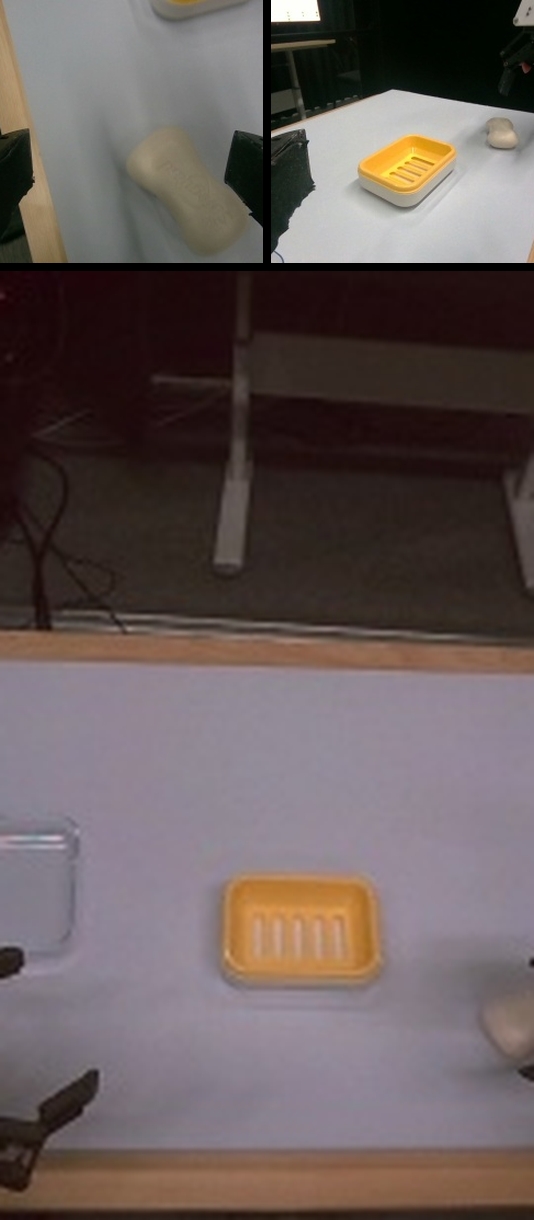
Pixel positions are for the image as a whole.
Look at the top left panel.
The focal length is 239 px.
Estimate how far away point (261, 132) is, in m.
0.19
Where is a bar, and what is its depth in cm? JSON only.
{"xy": [187, 190], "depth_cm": 15.6}
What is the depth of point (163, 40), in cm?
20.3
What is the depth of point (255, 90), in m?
0.20
